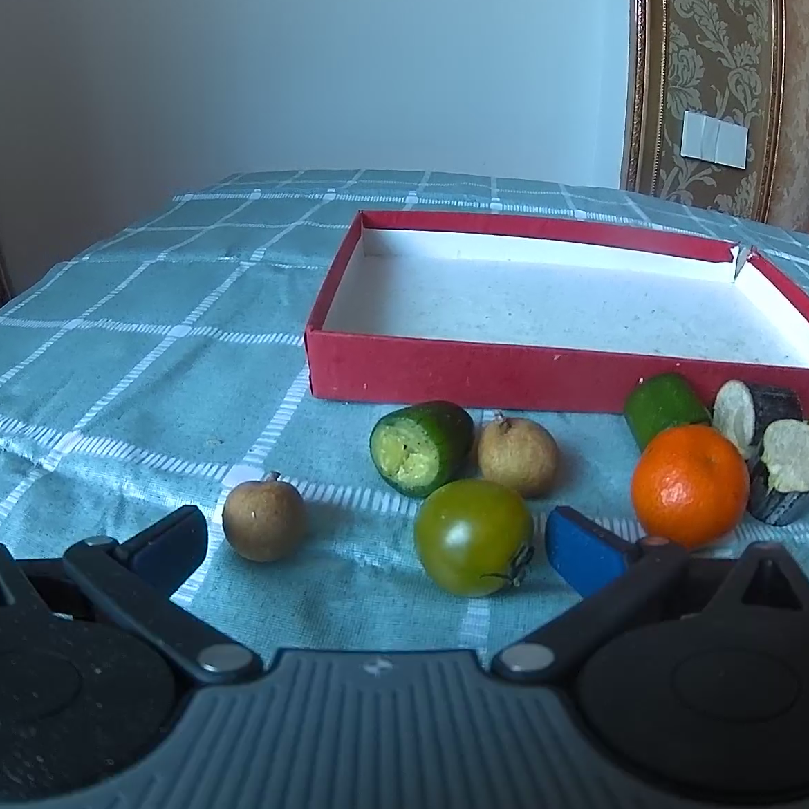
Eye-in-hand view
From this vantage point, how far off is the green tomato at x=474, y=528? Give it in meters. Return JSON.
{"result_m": 0.132}
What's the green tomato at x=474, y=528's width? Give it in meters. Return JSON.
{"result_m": 0.033}
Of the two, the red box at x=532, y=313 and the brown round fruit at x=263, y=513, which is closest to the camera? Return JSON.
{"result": "brown round fruit"}
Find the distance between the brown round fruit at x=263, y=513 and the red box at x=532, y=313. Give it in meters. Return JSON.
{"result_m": 0.208}
